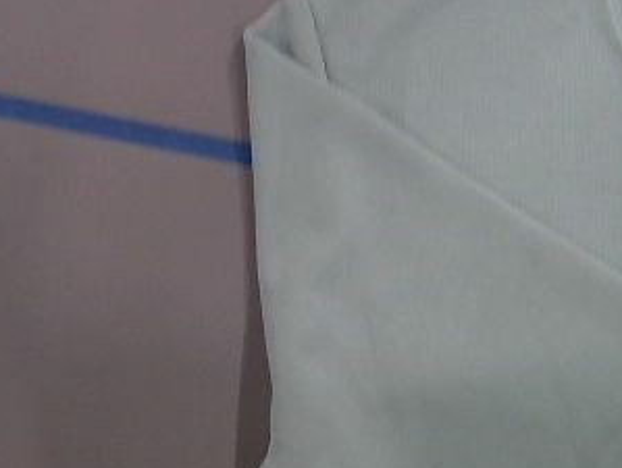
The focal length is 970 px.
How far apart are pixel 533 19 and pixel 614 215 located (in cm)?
9.1

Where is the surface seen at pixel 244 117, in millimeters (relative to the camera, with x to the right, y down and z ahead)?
(-28, -48, 405)

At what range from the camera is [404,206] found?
0.400 m

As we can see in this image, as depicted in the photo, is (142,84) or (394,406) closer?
(394,406)

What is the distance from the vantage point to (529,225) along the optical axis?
0.403 m

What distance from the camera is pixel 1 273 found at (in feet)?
1.229

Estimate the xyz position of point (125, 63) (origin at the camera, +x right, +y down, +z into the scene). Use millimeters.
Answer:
(-77, -71, 404)

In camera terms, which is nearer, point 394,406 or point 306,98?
point 394,406

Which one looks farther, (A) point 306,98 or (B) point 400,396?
(A) point 306,98

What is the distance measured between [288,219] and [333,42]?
81 mm

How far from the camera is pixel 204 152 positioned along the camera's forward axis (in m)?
0.398

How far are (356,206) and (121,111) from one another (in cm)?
10.4

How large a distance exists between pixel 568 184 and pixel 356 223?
0.090 metres

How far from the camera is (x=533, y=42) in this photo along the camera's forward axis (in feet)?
1.401

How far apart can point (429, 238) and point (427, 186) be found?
22mm

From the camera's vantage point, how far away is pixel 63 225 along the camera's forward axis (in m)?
0.383

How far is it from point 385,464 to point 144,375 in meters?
0.100

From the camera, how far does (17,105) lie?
15.49 inches

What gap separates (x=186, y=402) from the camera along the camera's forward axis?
0.369 metres

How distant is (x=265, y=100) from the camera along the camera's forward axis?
0.406 meters

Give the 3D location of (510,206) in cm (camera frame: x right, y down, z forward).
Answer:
(8.1, -1.1, 40.4)
